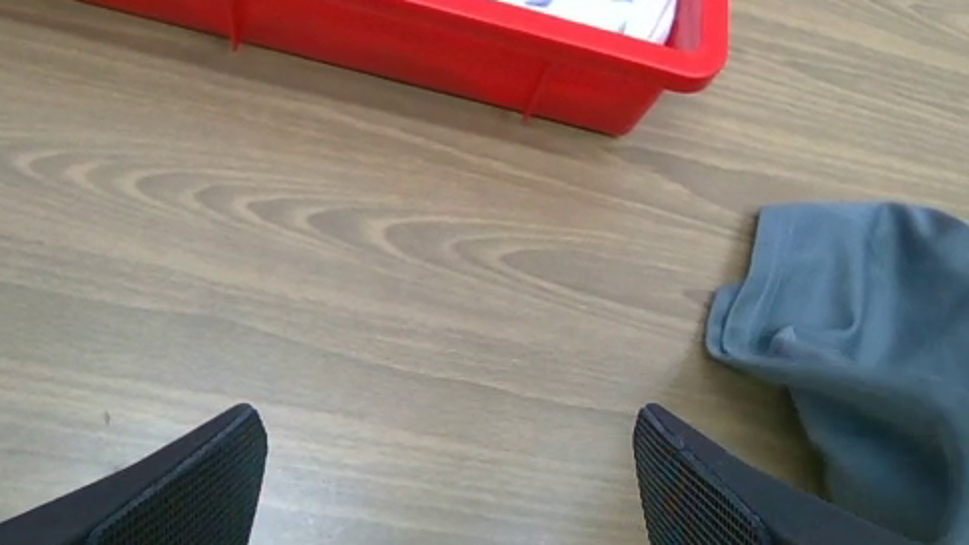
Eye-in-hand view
How much lateral travel brings the tool tip in line with the grey cloth at (926, 362), in meters? -> 0.232 right
Looking down the gripper's axis, how far ahead of the tips is the grey cloth at (926, 362), in meters? Just the number. -> 0.155
